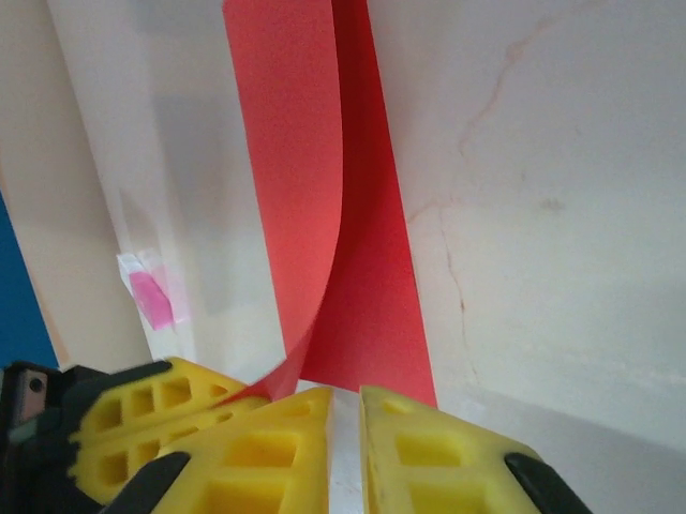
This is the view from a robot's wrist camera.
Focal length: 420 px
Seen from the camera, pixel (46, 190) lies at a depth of 65.1 cm.
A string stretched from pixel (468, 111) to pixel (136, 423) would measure 15.0 cm.
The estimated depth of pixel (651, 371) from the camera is 9.8 cm.
